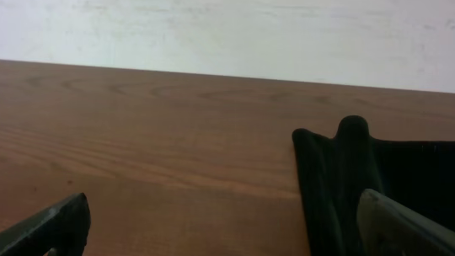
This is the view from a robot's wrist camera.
Does aligning the hand with the fabric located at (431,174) involve moving right? True or false? true
how far ahead of the gripper tips is the fabric along its axis Only counting the approach direction, the fabric is forward of the fingertip plane by 206 mm.
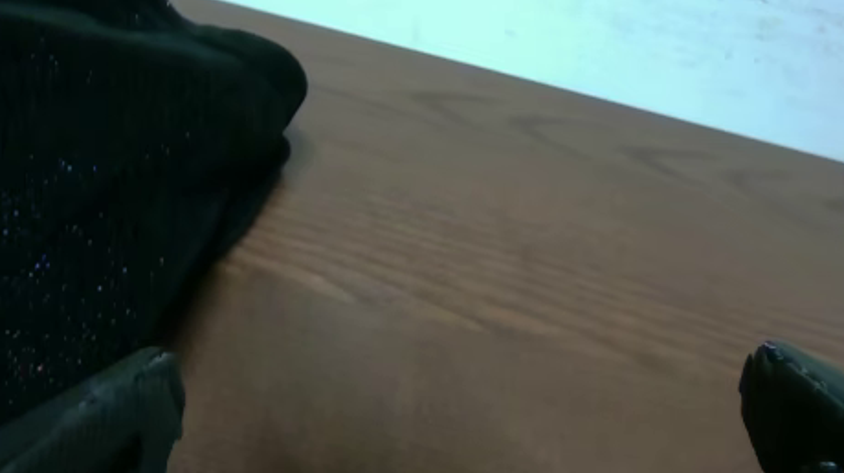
Does aligning the hand with the speckled black fabric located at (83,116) involve moving right? True or false? false
how far ahead of the gripper tips is the speckled black fabric along its axis Only counting the approach direction, the speckled black fabric is forward of the fingertip plane by 134 mm.
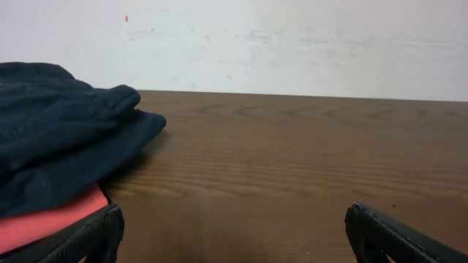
Does aligning the hand with the fabric located at (75,130) involve moving right? True or false? false
how far ahead of the gripper tips is the fabric located at (75,130) along its axis Only counting the approach direction, the fabric located at (75,130) is forward of the fingertip plane by 155 mm.
